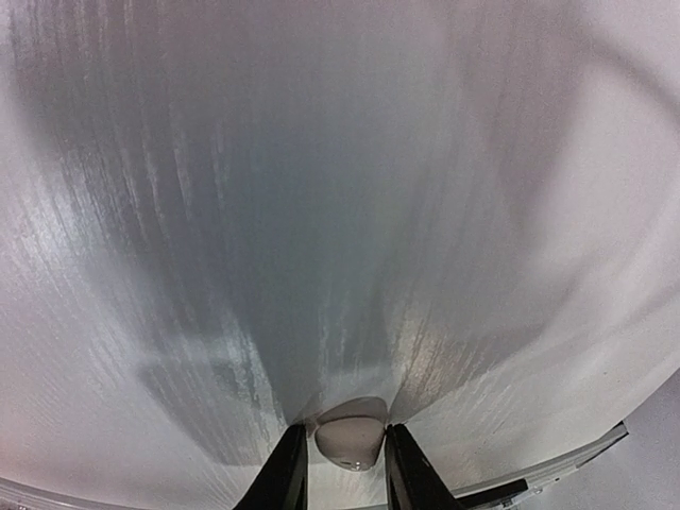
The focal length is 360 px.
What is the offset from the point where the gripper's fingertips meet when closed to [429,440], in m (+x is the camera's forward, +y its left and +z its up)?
(0.021, -0.030, -0.013)

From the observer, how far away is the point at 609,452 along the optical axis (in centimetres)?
26.0

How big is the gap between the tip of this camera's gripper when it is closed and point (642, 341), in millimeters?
116

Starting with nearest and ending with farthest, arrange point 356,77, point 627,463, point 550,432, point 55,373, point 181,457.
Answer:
1. point 356,77
2. point 55,373
3. point 181,457
4. point 550,432
5. point 627,463

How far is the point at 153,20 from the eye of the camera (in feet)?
0.097

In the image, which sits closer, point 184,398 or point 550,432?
point 184,398

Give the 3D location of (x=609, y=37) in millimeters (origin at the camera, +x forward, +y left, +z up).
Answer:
(35, -38, 31)

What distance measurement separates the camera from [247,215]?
47 millimetres

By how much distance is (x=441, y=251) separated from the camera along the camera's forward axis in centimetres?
5.7

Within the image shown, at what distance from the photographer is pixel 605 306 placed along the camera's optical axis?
0.078 metres

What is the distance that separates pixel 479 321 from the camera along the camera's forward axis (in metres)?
0.071

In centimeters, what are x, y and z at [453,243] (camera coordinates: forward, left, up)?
(5.6, -1.8, 0.2)

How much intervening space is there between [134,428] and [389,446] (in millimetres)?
72

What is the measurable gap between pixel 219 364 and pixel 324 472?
0.084 meters

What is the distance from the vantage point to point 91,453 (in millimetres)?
97

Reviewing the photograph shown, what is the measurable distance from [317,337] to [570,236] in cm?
5.1

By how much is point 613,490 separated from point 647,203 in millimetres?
383

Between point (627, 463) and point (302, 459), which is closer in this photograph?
point (302, 459)

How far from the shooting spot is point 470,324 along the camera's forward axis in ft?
0.233

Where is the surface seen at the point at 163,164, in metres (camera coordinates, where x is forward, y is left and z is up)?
(0.040, 0.022, 0.011)

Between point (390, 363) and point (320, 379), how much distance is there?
1.6cm

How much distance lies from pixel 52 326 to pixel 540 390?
0.138 m

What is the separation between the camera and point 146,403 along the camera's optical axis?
0.076 metres

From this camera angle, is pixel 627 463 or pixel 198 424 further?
pixel 627 463

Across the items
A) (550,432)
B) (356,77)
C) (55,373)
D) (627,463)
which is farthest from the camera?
(627,463)

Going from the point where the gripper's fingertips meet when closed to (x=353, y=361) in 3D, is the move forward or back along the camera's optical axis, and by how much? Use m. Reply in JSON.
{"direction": "back", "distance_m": 0.020}

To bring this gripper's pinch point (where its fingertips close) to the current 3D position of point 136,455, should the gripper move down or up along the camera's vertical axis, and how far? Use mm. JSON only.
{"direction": "down", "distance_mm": 17}
